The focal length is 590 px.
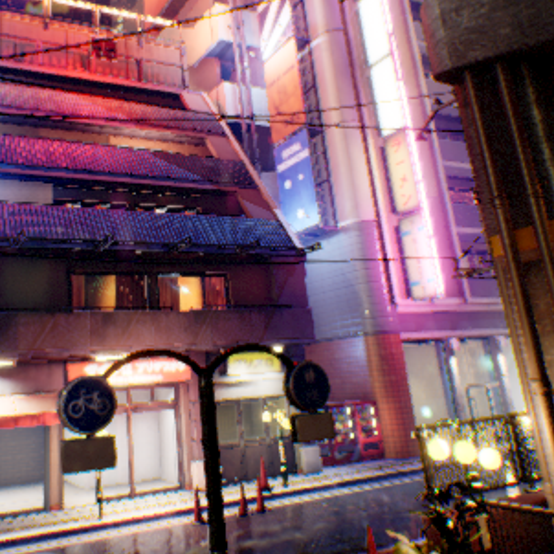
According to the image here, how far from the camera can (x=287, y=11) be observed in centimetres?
2686

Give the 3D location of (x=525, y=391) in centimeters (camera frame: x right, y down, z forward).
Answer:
(374, 167, 1018)

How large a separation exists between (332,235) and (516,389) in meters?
17.3

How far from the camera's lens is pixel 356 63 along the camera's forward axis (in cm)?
2602

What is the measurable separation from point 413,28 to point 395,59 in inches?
199

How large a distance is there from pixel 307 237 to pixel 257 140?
6949 millimetres

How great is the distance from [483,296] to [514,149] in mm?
19222

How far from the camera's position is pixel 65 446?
544 centimetres

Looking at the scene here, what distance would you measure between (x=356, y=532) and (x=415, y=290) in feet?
39.8

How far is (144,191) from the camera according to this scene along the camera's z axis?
22161 millimetres

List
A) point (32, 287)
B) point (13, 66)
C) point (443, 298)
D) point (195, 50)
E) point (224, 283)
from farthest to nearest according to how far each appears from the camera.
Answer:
1. point (195, 50)
2. point (443, 298)
3. point (13, 66)
4. point (224, 283)
5. point (32, 287)

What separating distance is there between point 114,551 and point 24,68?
19073 millimetres

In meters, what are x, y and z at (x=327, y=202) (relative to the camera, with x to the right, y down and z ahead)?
(2.06, -3.41, 26.18)

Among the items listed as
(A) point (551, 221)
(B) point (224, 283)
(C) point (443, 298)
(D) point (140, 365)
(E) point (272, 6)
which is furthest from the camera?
(E) point (272, 6)

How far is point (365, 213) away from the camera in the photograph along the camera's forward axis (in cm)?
2500

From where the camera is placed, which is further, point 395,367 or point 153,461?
point 395,367

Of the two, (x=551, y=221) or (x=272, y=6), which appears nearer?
(x=551, y=221)

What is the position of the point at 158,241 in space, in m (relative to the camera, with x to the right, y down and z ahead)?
(-3.89, -1.23, 18.68)

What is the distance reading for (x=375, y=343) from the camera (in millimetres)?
24260

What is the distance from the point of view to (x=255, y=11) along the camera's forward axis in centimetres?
3078

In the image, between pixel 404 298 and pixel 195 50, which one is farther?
pixel 195 50

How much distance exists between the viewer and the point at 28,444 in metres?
21.9

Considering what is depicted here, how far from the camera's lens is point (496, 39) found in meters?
9.03
